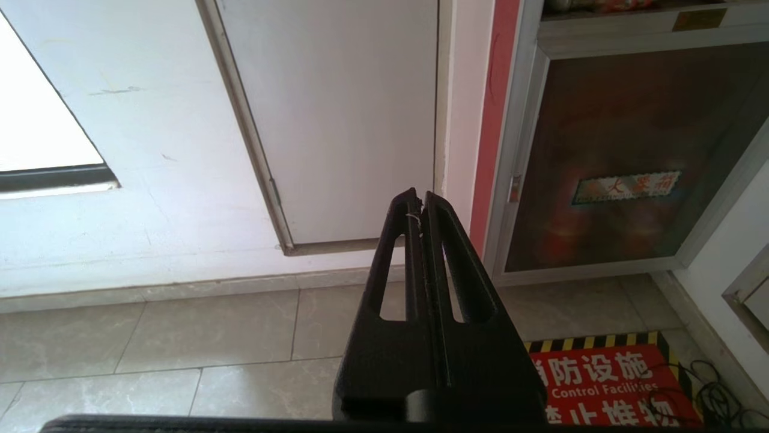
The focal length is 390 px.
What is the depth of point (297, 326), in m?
1.40
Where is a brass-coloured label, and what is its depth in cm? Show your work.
Pixel: (695, 20)
Opposite edges: (676, 22), (722, 17)
Size in pixels = √((722 − 676)² + (22 − 17)²) = 46 px
Physical size ≈ 8.6 cm
Distance = focal length × physical size / size in pixels = 390 × 8.6 / 46 = 72.9 cm
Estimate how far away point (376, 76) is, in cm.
101.4
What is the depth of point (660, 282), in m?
1.41
